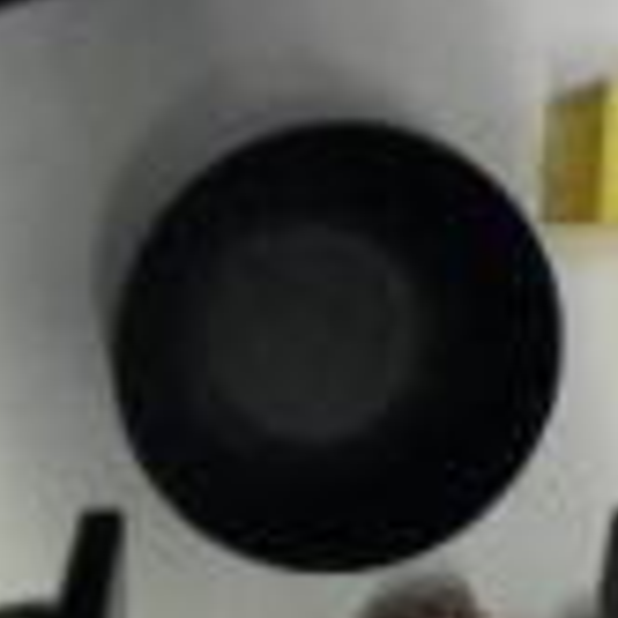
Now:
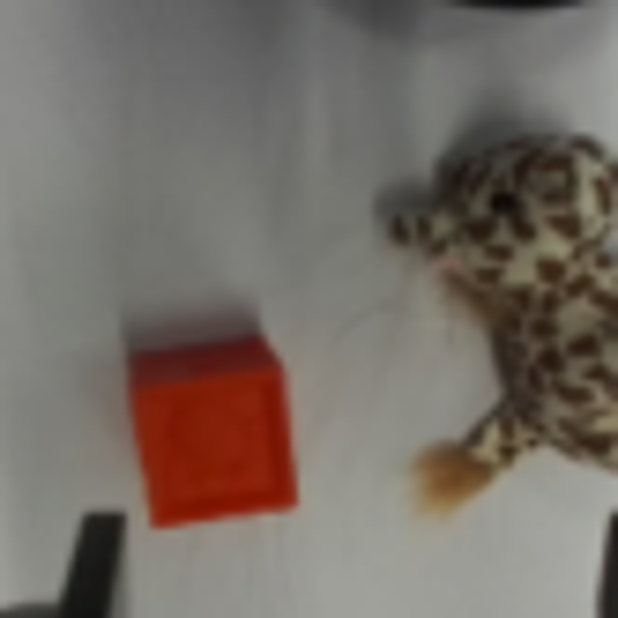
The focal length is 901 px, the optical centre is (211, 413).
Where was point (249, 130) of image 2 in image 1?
out of view
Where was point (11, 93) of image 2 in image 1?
out of view
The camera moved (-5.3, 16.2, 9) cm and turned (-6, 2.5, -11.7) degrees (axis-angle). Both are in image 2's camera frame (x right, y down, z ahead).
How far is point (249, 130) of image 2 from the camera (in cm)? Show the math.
Same point in image 1: out of view, so can't triangulate
Estimated depth ≈ 34.8 cm
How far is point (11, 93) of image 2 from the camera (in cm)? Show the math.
Same point in image 1: out of view, so can't triangulate
Estimated depth ≈ 34.0 cm
